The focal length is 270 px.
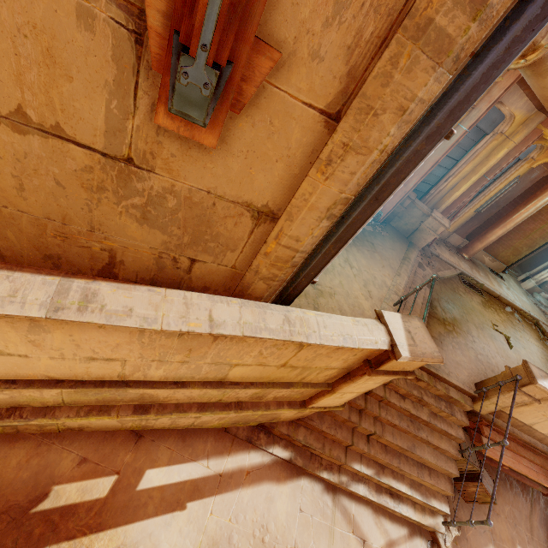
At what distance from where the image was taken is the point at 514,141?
7102 mm

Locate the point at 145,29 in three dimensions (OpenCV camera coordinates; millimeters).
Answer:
(-533, -1011, 1133)

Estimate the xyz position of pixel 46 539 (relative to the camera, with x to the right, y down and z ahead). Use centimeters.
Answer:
(-239, 280, 288)

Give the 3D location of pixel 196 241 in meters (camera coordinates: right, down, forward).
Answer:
(-0.57, -0.24, 2.02)

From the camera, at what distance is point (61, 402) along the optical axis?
2.65 m

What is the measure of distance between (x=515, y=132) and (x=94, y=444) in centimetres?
1099

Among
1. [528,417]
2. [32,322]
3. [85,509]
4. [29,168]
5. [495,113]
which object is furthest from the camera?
[495,113]

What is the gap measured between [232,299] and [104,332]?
3.03 ft

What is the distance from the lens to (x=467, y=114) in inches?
233

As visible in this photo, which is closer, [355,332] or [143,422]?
[355,332]

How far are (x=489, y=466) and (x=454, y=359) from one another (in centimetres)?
347

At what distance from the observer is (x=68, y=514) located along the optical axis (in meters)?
3.07

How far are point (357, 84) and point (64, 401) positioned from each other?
3505 millimetres

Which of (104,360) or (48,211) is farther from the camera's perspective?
(104,360)

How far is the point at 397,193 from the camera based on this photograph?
725 centimetres

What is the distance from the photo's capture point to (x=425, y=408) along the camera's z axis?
5.82m

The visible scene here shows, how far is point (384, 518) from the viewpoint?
5078mm

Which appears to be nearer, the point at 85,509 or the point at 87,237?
the point at 87,237

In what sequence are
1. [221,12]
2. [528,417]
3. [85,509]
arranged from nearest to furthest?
[221,12], [85,509], [528,417]

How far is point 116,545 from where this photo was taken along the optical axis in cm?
313

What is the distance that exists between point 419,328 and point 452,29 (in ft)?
9.17

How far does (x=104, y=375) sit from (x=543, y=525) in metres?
11.8

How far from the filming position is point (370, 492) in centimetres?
508
